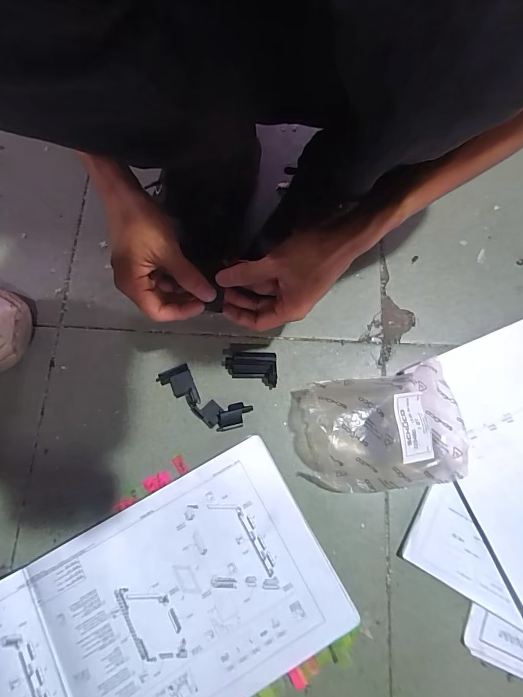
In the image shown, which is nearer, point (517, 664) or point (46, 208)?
point (517, 664)

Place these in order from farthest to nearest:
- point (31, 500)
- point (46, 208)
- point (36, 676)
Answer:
point (46, 208), point (31, 500), point (36, 676)

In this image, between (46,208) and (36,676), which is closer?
(36,676)

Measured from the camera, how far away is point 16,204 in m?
0.517

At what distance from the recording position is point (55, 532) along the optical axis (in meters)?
0.410

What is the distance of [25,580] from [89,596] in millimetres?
66

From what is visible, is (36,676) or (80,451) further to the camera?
(80,451)

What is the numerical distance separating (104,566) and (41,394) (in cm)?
20.6

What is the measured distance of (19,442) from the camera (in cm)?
43.7

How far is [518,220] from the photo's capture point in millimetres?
505

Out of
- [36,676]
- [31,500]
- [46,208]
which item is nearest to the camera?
[36,676]

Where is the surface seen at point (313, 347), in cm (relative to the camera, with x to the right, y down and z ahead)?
(6.3, -0.2, 46.5)

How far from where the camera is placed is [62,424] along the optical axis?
44.3 centimetres

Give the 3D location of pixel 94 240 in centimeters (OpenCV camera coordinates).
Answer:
(-22.1, -14.3, 50.6)

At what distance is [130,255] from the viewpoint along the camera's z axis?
1.137 feet

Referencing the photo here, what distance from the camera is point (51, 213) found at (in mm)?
511

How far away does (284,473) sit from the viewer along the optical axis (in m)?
0.424

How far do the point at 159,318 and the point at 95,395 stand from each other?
0.156m

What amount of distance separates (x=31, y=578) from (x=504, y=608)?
0.462 metres

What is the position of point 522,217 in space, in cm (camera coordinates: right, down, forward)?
(34.5, -17.3, 50.5)

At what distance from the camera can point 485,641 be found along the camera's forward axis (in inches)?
14.56

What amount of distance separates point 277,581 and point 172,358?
0.873 ft

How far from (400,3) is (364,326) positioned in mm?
296
